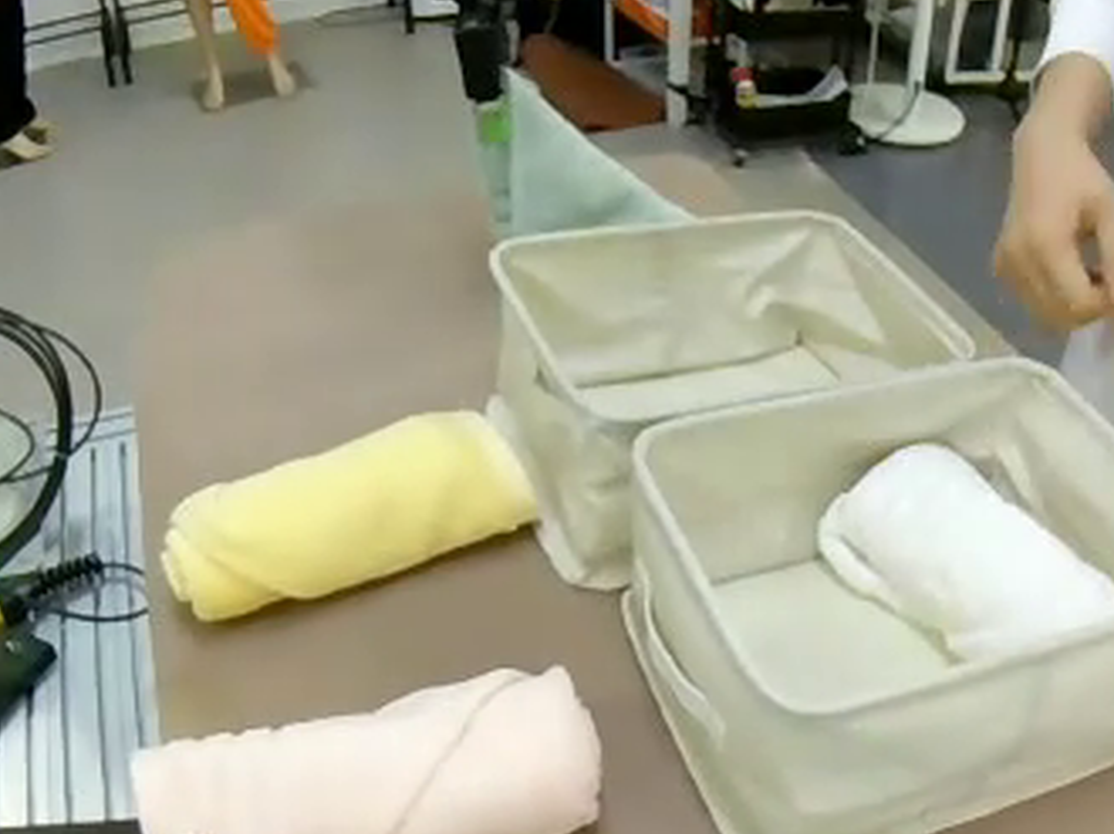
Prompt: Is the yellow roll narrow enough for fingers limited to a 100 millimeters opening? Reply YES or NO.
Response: YES.

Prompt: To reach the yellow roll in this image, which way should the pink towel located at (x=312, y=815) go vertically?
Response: Up.

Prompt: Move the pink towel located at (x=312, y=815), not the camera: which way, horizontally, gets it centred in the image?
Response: Right.

